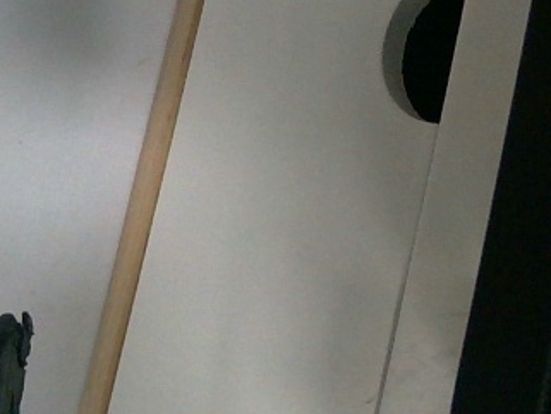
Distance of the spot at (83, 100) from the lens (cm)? ~23.4 cm
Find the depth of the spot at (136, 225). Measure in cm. ~24.6 cm
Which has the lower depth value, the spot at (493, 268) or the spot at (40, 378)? the spot at (493, 268)
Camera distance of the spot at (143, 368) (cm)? ~22.5 cm
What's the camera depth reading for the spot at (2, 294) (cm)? ~22.2 cm
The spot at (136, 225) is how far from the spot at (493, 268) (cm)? ~16.6 cm
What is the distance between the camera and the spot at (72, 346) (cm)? ~24.2 cm
